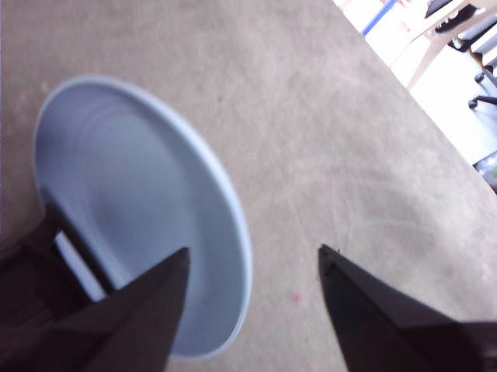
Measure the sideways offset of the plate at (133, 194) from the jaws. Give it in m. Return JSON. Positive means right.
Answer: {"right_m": -0.088}
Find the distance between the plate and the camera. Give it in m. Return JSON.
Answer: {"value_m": 0.253}
